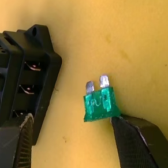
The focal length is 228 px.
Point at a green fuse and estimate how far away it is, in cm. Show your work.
Pixel: (99, 107)
Edge pixels: (84, 100), (114, 95)
Apparent size = √((114 − 84)² + (100 − 95)²) = 30 px
Physical size ≈ 1.4 cm
Depth = focal length × physical size ÷ apparent size = 228 × 1.4 ÷ 30 = 10.6 cm
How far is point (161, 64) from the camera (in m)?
0.08
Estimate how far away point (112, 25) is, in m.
0.10
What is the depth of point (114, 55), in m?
0.10
